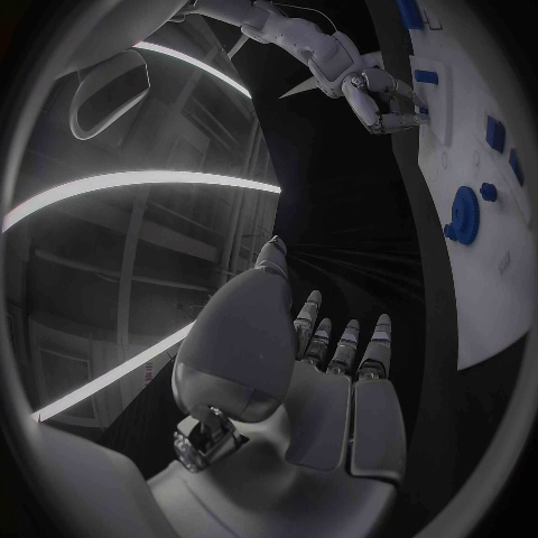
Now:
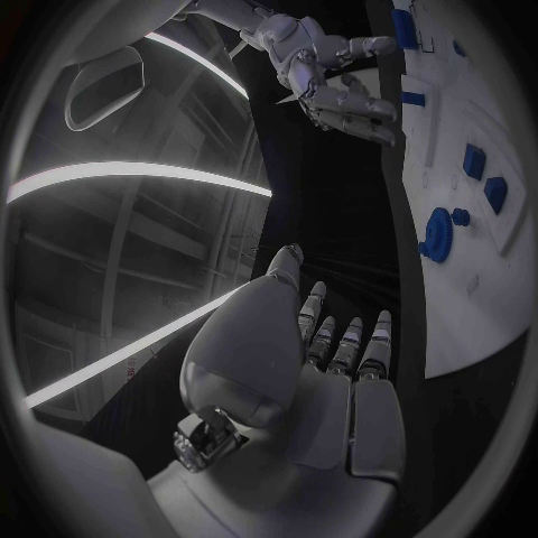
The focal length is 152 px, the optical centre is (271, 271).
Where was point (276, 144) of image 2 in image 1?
[282, 139]
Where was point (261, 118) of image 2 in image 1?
[265, 115]
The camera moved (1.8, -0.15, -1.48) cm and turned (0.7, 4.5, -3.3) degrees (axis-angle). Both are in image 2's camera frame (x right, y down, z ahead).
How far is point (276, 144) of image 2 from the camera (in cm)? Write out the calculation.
Same point in image 1: (282, 139)
Lens distortion: too large to triangulate
Depth by eye: about 146.3 cm
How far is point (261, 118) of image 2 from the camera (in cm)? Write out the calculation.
Same point in image 1: (265, 115)
Lens distortion: small
Corrected for the turn = (265, 115) rotated by (-0.7, -4.5, 3.3) degrees = (262, 118)
Disparity in x = 262 - 261 = 1 px, too small to triangulate
Depth by eye: about 135.2 cm
